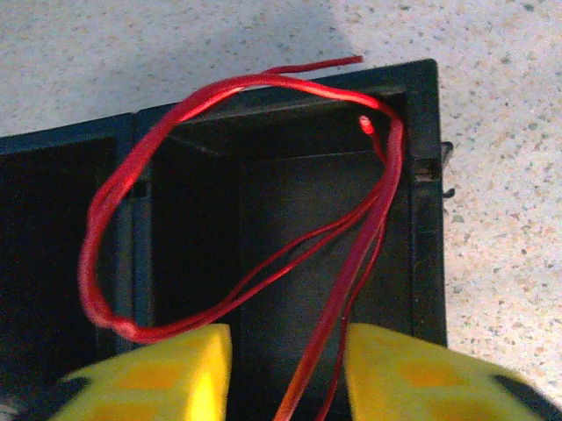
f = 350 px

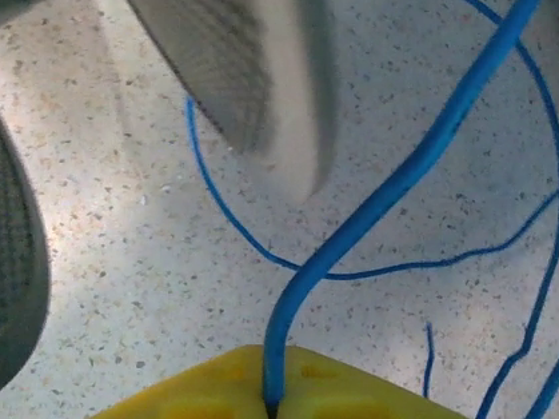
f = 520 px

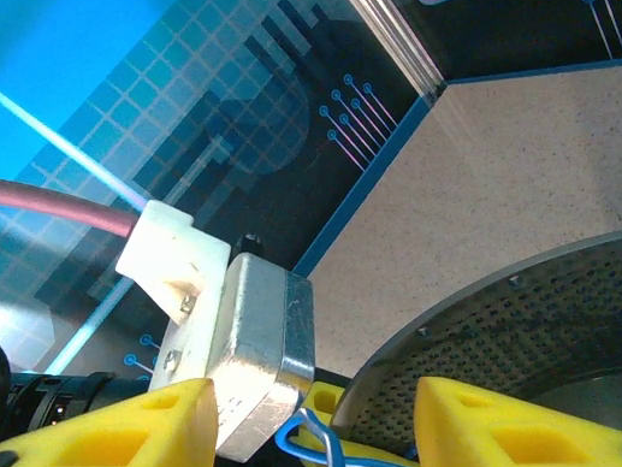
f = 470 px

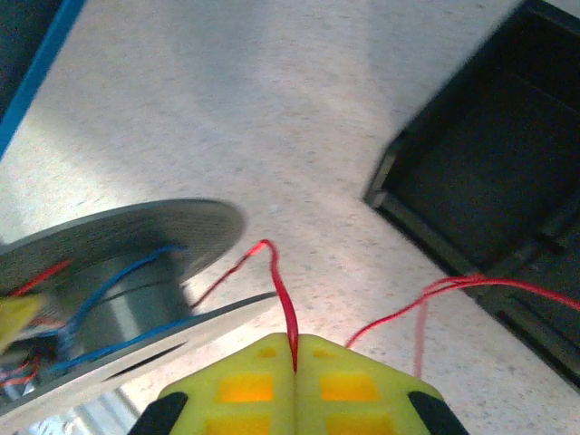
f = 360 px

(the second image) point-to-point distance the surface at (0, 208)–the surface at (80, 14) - 117 mm.
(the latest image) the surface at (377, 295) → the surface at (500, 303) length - 103 mm.
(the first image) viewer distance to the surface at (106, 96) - 263 mm.
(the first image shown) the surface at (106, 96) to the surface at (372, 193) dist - 216 mm.
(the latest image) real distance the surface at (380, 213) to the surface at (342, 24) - 216 mm.
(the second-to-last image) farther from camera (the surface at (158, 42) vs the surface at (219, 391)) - The surface at (158, 42).
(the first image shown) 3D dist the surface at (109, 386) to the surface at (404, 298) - 149 mm.
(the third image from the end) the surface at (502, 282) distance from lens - 282 mm.
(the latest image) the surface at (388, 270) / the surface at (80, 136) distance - 461 mm.
